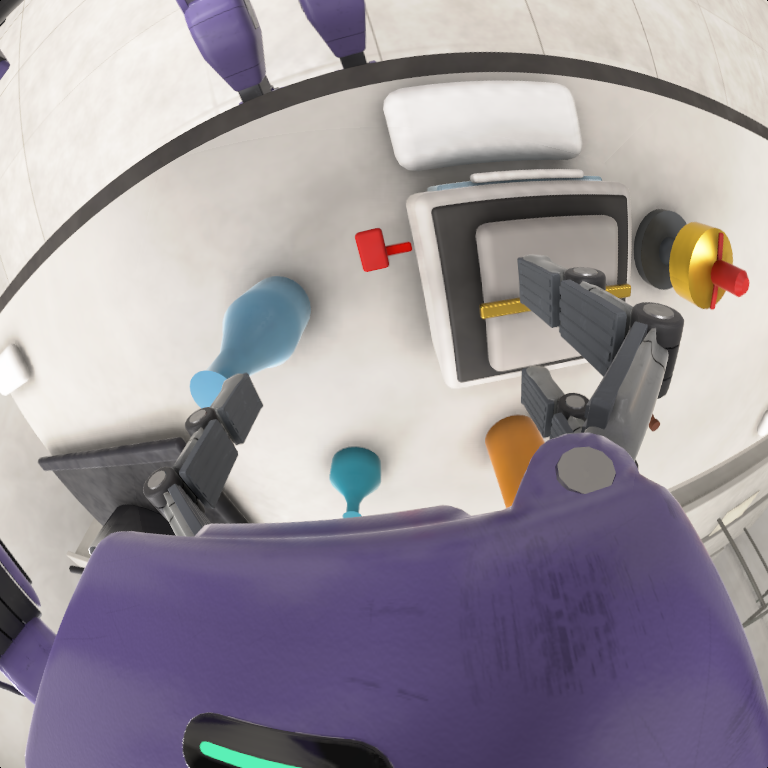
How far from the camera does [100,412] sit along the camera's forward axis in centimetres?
40.8

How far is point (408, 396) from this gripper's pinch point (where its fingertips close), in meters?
0.24

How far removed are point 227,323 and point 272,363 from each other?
2.01 inches

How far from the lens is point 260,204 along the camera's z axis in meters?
0.27

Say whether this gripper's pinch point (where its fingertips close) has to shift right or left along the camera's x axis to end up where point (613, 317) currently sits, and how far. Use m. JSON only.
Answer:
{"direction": "right", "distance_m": 0.057}

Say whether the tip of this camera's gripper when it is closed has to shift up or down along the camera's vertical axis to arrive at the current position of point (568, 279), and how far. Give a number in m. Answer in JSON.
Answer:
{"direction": "up", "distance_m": 0.024}

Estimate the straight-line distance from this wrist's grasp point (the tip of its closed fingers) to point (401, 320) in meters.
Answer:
0.20

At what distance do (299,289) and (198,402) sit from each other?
0.16m

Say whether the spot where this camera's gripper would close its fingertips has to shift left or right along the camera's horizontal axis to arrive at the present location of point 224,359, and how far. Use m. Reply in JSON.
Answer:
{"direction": "left", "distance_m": 0.107}

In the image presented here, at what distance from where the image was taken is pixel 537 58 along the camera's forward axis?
176 millimetres

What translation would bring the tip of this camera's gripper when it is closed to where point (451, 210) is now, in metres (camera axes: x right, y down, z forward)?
(0.044, -0.103, 0.042)

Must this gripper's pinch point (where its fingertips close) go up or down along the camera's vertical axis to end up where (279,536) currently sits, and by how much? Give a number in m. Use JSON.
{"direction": "down", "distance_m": 0.031}

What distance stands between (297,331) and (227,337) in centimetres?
6.5

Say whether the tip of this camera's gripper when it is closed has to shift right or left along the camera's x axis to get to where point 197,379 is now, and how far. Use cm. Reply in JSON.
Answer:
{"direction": "left", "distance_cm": 11.9}

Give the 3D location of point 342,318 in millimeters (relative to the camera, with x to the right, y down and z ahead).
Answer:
(-43, -68, 334)

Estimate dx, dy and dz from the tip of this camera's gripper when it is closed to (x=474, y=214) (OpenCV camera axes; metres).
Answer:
(0.060, -0.102, 0.043)

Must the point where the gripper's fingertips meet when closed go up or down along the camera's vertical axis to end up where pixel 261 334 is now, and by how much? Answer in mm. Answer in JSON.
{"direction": "up", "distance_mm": 28}

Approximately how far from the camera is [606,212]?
0.18m

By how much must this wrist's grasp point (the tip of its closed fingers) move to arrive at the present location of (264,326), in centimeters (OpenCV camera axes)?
(-9.3, -3.5, 9.4)

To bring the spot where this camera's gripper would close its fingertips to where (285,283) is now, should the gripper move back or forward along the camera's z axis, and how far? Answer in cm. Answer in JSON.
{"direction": "forward", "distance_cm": 14.7}
